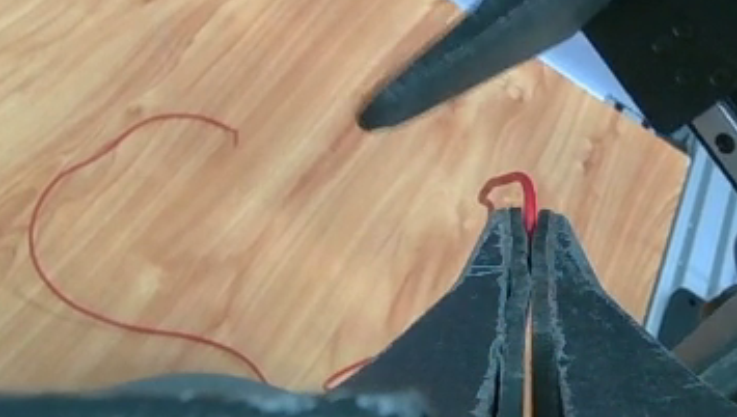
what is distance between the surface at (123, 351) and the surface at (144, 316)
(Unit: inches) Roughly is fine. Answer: Around 1 inch.
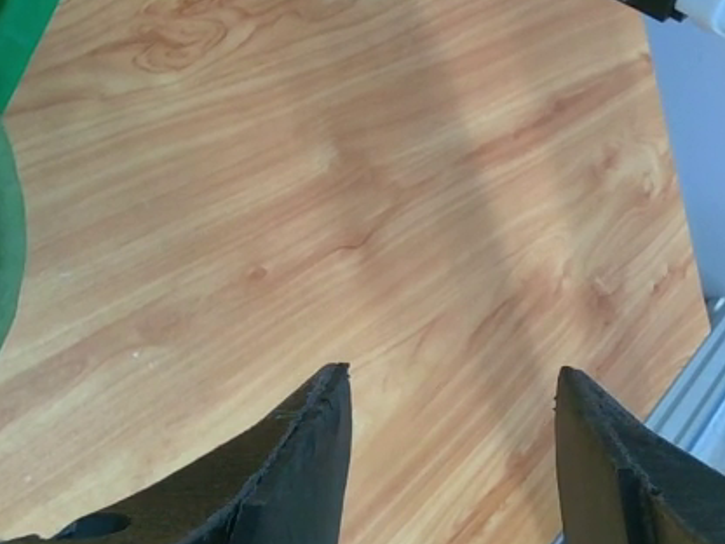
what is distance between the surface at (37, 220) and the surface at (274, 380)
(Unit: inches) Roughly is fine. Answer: Around 5 inches.
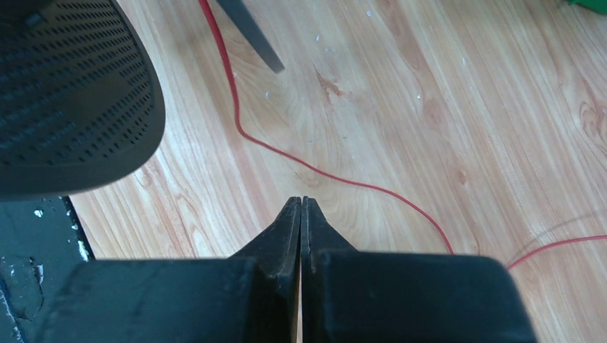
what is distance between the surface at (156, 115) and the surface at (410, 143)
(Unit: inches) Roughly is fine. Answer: Around 6 inches.
